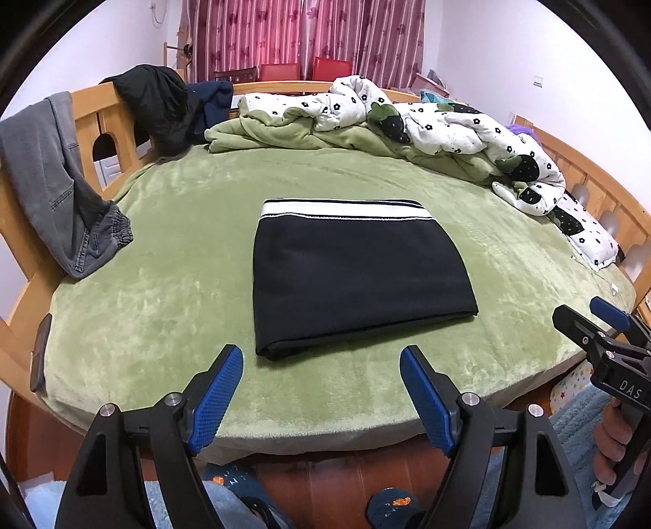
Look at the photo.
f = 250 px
From where the picture was taken, the surface at (457, 114) is about 67.4 cm away.
From where the picture was taken, the surface at (509, 415) is about 6.3 cm away.
The estimated distance from the surface at (274, 287) to the surface at (368, 261) is 13.8 cm.
From where the picture was taken, the surface at (368, 261) is about 35.4 cm away.
Of the pair the surface at (274, 287) and the surface at (282, 430), the one farther out is the surface at (274, 287).
Looking through the camera, the surface at (505, 392) is about 28.6 cm away.
The camera sees the surface at (349, 409) at a depth of 25.1 cm.
